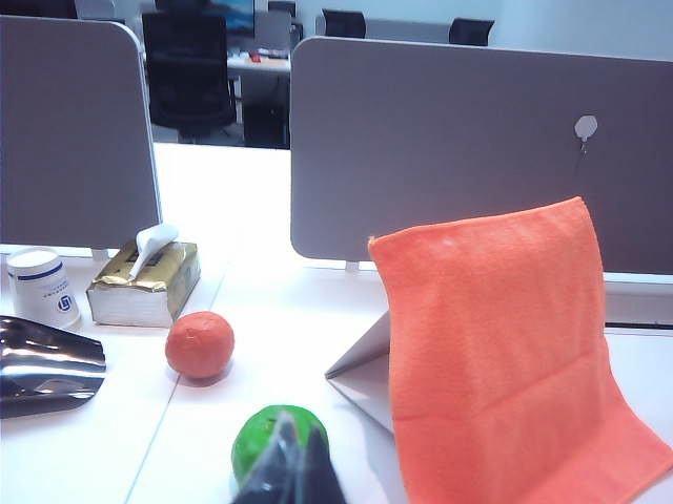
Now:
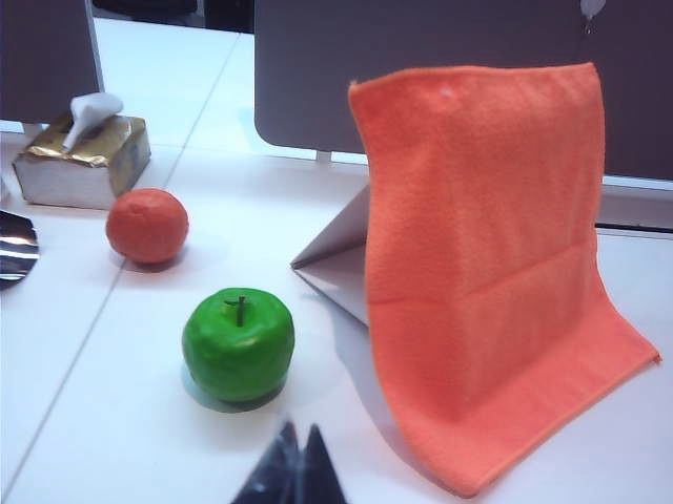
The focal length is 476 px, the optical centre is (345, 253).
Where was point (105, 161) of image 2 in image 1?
[164, 285]
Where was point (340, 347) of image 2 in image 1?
[371, 457]
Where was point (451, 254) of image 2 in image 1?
[464, 375]
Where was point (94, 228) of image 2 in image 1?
[152, 345]
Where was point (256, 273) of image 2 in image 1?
[293, 384]
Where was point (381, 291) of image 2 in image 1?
[404, 408]
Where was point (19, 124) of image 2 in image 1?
[88, 249]
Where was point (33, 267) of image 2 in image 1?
[101, 385]
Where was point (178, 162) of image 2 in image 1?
[224, 277]
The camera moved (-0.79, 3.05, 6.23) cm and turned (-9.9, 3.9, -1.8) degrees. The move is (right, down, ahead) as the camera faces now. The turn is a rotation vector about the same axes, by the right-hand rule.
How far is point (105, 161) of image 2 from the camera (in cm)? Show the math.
In image 1: (164, 285)
Lens distortion: small
Without the rotation = (164, 285) rotated by (9.9, -3.9, 1.8) degrees = (125, 196)
Shift in y = 196 − 161 = 35 px
Pixels from centre = 196 − 253 = -57 px
Depth = (focal length × move down − pixels from centre × move ahead) / shift = (476 × 3.05 − (-57) × 6.23) / 35 = (1451.8 − (-355.11)) / 35 = 1806.91 / 35 = 51.6 cm
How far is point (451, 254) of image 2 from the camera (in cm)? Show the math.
In image 1: (464, 375)
Lens distortion: small
Without the rotation = (464, 375) rotated by (9.9, -3.9, 1.8) degrees = (425, 292)
Shift in y = 292 − 254 = 38 px
Pixels from centre = 292 − 253 = 39 px
Depth = (focal length × move down − pixels from centre × move ahead) / shift = (476 × 3.05 − 39 × 6.23) / 38 = (1451.8 − 242.97) / 38 = 1208.83 / 38 = 31.8 cm
